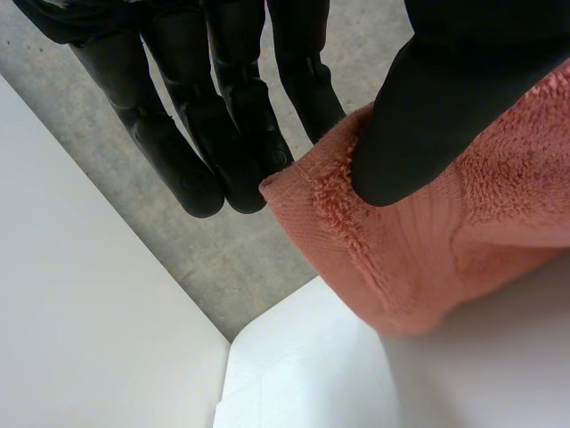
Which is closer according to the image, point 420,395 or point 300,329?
point 420,395

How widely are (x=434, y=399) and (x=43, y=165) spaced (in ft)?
1.766

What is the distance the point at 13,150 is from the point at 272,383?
1.449ft

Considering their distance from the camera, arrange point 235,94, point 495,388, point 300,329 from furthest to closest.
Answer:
1. point 300,329
2. point 495,388
3. point 235,94

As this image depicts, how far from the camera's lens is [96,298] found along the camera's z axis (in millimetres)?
410

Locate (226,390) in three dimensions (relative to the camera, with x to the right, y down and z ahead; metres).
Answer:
(-0.082, 0.240, 0.480)

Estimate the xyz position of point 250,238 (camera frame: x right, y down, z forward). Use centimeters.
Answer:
(-6.0, 3.7, 60.2)

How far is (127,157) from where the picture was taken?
55.5 centimetres

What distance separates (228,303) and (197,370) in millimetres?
156

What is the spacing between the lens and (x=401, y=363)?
32.8 centimetres

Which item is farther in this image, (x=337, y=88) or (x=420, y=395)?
(x=337, y=88)

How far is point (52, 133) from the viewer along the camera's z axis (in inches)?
21.19

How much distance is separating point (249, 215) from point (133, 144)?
0.216 m

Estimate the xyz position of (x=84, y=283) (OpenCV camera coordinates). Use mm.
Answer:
(-238, 78, 409)

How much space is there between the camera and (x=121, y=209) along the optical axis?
1.890 ft

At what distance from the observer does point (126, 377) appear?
37.4 centimetres

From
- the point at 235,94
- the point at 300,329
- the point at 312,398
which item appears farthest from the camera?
the point at 300,329

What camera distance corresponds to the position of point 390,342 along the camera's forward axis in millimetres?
361

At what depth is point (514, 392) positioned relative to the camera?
0.793 feet

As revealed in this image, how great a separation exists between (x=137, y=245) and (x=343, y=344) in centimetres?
35.9

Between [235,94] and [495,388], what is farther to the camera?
[495,388]

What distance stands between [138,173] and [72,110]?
13.3 centimetres

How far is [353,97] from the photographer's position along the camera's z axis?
1.823 ft
